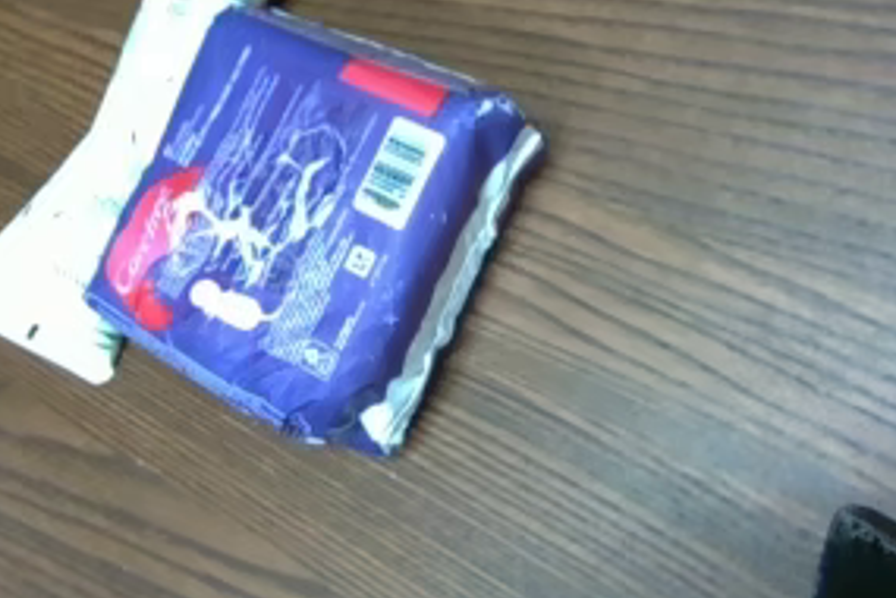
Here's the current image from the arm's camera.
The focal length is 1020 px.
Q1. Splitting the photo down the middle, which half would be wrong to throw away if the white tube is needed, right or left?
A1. left

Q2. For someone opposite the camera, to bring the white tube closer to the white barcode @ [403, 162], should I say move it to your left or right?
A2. left

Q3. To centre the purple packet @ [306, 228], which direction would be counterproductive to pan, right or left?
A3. right

